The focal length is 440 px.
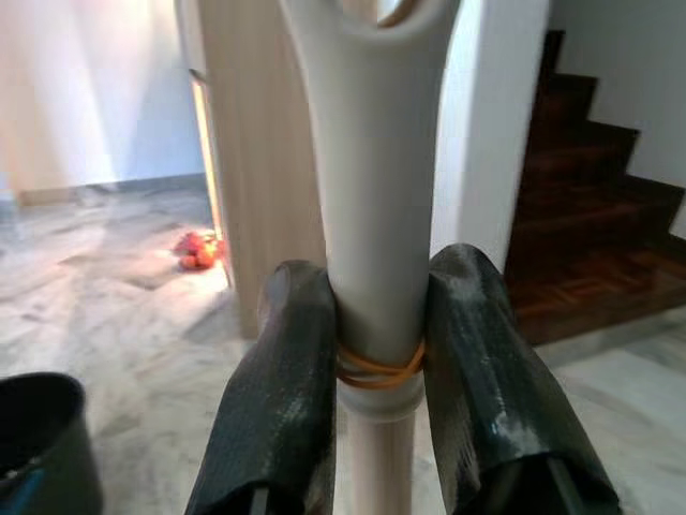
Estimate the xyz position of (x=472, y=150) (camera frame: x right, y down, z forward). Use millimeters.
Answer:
(257, -218, 894)

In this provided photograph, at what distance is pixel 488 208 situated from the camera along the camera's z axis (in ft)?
3.13

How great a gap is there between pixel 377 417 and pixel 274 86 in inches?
44.23

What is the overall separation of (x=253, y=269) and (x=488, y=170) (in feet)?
2.37

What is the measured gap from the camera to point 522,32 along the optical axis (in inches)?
33.35

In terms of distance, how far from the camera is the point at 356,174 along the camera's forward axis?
0.225ft

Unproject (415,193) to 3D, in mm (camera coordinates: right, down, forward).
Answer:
(12, -11, 73)

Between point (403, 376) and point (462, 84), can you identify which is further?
point (462, 84)

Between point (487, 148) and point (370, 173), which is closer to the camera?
point (370, 173)

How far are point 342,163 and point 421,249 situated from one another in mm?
23

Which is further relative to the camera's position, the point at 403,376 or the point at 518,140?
the point at 518,140

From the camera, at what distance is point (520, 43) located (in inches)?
33.58

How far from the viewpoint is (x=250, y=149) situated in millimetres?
1150

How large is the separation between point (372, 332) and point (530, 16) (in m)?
0.96

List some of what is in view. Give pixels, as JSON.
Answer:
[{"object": "orange rubber band", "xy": [376, 368]}]

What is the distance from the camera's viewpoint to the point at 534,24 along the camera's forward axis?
0.85 m

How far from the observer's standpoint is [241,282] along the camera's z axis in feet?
4.28

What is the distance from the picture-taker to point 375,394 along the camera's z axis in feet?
0.31
